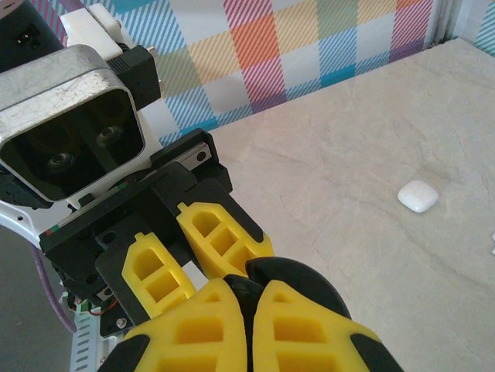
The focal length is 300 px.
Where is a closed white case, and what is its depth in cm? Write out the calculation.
Position in the image: (417, 197)
Endpoints: (409, 208), (427, 183)
Apparent span = √((427 - 409)² + (208 - 183)²) = 31 px
Physical span ≈ 4.6 cm
Distance = focal length · physical span / apparent span = 300 · 4.6 / 31 = 44.5 cm
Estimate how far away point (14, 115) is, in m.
0.081
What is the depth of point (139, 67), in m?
0.108
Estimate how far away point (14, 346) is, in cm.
45.6
